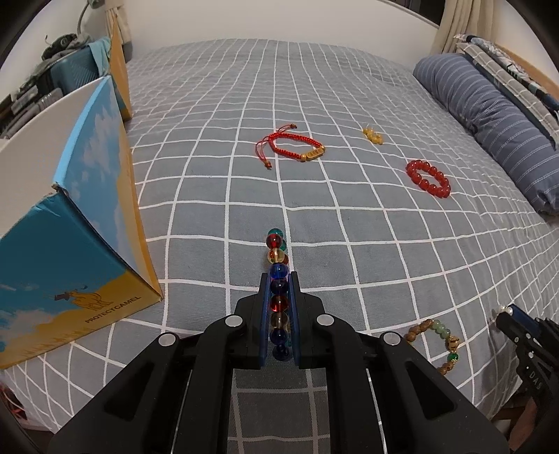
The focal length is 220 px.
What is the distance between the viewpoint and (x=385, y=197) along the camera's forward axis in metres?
0.204

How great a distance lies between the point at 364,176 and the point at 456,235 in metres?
0.134

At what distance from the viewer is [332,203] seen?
0.193 meters

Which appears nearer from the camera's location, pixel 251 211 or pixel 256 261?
pixel 256 261

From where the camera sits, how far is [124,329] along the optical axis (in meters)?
0.116

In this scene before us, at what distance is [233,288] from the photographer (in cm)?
14.5

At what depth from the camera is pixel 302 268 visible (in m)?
0.159

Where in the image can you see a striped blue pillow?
(496,126)

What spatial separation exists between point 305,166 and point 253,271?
131 millimetres

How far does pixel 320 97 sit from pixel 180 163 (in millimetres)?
346

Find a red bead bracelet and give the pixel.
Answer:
(428,178)

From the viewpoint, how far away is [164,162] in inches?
8.48

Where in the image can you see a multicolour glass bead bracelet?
[278,253]

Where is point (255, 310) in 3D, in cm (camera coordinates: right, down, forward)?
(-0.9, 3.4, 8.6)

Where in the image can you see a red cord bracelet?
(297, 148)

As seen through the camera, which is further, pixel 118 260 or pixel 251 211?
pixel 251 211

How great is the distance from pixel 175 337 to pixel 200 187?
156 mm

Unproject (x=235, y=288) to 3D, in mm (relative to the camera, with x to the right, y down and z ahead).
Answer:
(-30, 42, 145)

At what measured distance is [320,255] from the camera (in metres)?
0.164

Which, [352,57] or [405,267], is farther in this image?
[352,57]

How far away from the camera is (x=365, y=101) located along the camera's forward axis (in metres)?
0.433
